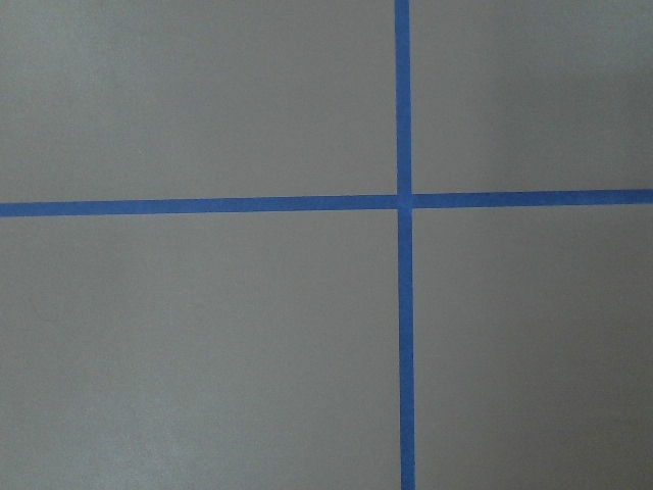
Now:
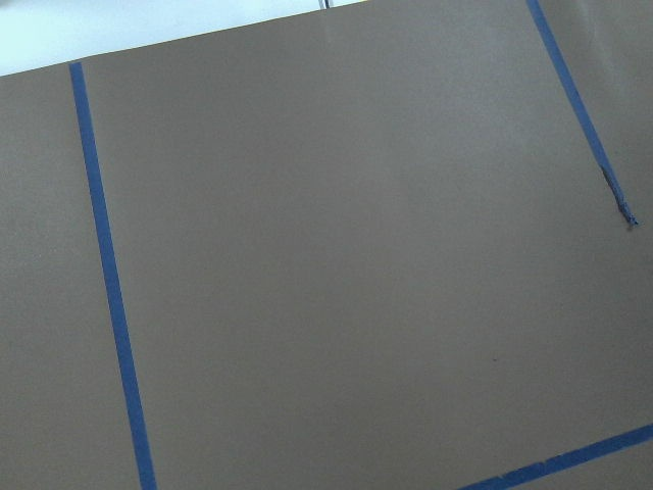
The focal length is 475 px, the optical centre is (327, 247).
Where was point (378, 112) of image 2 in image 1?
out of view
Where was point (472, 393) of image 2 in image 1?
out of view
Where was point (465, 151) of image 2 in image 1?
out of view
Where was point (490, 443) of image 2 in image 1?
out of view
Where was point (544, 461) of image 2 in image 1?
out of view
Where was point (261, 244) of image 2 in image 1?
out of view
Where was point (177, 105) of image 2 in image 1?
out of view
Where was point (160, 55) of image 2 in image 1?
out of view
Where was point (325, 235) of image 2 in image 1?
out of view
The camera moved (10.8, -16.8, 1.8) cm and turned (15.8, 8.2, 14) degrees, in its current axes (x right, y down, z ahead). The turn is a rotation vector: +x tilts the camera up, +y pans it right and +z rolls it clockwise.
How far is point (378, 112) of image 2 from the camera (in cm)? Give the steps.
Same point in image 1: out of view, so can't triangulate
Depth ~ 39.9 cm
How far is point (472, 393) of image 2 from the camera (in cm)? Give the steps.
Same point in image 1: out of view, so can't triangulate
Depth ~ 34.8 cm
